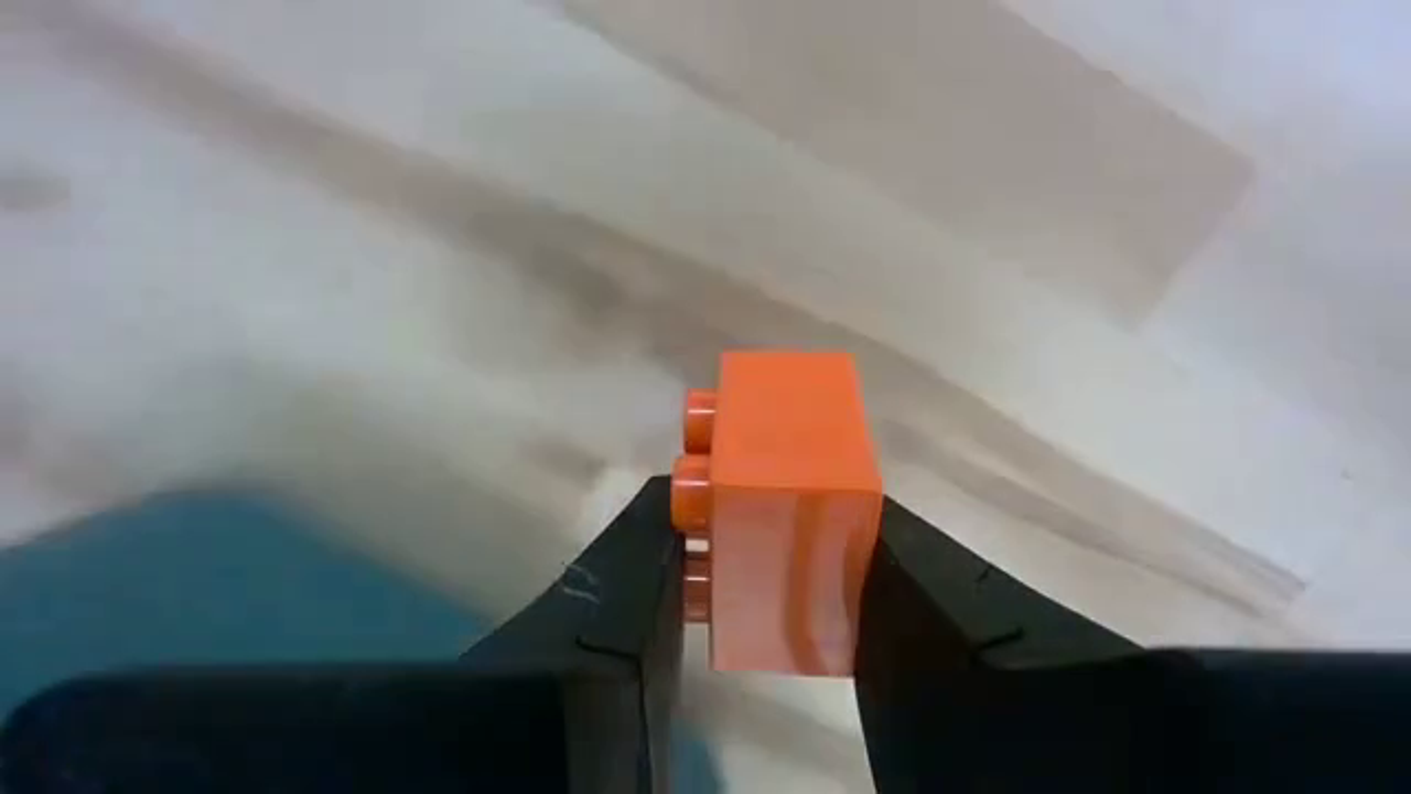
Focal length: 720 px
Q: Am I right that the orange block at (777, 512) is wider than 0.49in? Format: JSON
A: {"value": true}
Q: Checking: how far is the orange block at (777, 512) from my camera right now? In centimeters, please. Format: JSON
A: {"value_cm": 8.1}
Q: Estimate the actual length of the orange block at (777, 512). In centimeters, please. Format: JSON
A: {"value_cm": 4.3}
